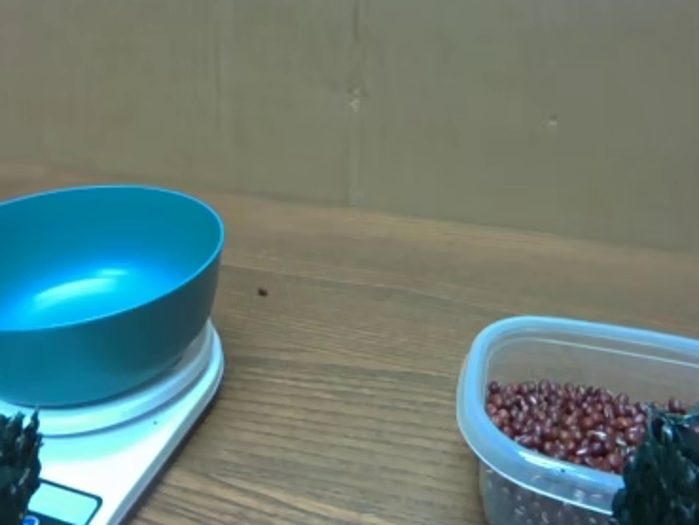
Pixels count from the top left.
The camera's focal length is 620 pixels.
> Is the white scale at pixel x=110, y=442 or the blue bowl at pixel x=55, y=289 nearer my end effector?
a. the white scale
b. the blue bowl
a
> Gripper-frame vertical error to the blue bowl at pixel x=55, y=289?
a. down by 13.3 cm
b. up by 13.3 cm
a
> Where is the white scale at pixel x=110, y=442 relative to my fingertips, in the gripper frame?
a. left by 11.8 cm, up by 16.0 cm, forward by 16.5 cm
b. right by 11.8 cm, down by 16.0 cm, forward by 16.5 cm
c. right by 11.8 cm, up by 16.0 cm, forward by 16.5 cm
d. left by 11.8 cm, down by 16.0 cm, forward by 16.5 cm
d
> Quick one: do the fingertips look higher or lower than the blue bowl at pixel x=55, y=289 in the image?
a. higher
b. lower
b
